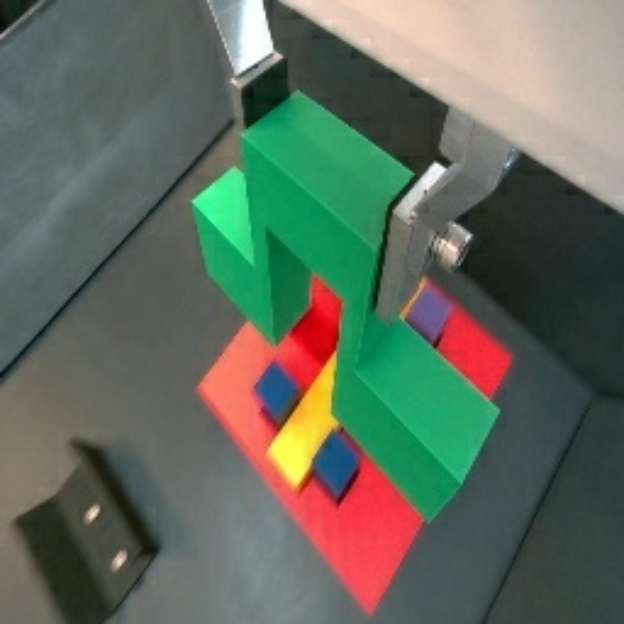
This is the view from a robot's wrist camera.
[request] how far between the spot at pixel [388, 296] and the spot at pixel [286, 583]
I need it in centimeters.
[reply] About 33.9 centimeters.
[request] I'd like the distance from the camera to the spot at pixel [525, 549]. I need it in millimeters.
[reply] About 369 millimeters.
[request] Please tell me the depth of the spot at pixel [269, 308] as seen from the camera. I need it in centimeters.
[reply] About 19.4 centimeters.
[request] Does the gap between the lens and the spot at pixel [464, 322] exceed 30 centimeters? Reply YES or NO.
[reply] YES.
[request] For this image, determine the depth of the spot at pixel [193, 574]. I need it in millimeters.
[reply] About 393 millimeters.
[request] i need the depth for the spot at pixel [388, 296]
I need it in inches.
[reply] About 4.9 inches.
